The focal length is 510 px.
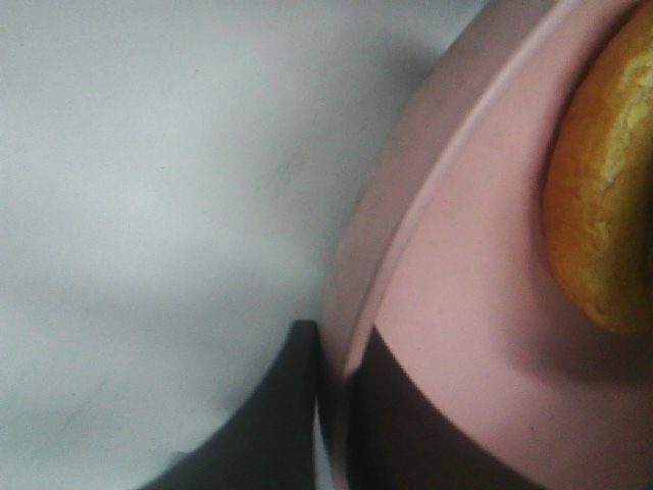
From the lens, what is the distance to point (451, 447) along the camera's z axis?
70 millimetres

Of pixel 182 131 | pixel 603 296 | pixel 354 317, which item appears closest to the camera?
pixel 354 317

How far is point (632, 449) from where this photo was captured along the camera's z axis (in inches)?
7.13

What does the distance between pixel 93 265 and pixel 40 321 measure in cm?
2.5

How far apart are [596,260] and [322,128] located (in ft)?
0.397

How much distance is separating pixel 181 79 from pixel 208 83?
1.0cm

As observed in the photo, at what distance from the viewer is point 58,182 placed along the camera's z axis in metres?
0.170

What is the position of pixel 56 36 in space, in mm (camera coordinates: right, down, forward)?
(-83, -58, 158)

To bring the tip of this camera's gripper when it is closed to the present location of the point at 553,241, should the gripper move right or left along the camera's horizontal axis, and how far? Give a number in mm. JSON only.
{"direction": "right", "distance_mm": 66}

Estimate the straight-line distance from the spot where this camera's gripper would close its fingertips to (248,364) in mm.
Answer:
123

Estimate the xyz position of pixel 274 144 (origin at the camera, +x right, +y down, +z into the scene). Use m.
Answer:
(-0.021, -0.033, 0.209)

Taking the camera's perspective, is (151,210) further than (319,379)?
Yes

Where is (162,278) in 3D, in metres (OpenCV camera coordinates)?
(-0.064, 0.020, 0.199)

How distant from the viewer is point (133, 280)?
19.3cm

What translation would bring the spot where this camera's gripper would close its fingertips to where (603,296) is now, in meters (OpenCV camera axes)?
(0.077, -0.012, 0.023)

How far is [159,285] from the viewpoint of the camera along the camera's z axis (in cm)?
19.9

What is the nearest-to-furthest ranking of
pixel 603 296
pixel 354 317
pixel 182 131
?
1. pixel 354 317
2. pixel 603 296
3. pixel 182 131

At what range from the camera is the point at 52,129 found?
0.541 feet

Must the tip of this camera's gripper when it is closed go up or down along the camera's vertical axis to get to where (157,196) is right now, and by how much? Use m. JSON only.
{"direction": "up", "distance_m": 0.042}

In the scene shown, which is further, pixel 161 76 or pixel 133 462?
pixel 133 462

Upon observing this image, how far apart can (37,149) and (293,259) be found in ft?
0.358

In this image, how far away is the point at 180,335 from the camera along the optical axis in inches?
8.28

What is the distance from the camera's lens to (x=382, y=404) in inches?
3.24

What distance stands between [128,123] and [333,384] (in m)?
0.124

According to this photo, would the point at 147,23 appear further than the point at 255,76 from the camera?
No

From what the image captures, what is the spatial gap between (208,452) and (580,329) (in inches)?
5.65

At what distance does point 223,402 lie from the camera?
0.761 ft
